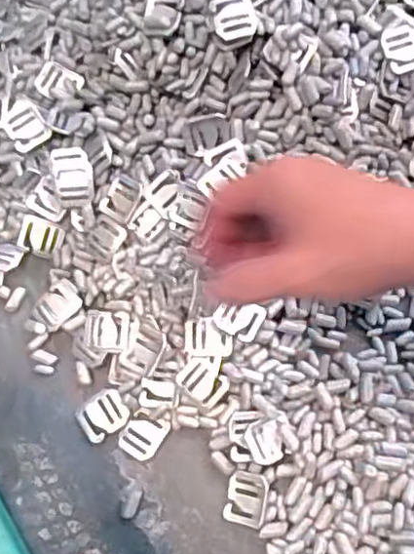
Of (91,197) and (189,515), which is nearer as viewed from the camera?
(189,515)

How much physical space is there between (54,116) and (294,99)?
7.67 inches

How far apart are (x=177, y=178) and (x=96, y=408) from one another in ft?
0.596

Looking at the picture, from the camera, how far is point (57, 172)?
0.506 meters

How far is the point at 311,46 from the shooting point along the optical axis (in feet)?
1.529

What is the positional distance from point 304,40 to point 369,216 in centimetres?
26.3

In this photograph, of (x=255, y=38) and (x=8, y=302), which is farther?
(x=8, y=302)

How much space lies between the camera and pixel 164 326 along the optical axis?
1.604 ft

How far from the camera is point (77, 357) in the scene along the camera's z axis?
499 millimetres

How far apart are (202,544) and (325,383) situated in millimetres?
142

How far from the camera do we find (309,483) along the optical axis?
455 millimetres

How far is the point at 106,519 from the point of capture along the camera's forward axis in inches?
18.33

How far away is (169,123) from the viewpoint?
500 mm

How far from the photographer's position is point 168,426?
18.80 inches

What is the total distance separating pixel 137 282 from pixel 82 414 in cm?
10.6

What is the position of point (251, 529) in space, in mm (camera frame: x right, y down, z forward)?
(31, 174, 449)

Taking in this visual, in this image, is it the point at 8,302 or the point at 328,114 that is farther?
the point at 8,302

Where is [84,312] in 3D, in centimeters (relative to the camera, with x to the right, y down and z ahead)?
(-9.7, 2.8, 51.1)

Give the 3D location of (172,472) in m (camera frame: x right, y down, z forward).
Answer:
(-0.024, 0.141, 0.471)

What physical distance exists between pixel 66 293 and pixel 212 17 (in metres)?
0.240

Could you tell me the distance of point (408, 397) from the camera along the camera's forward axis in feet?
1.532
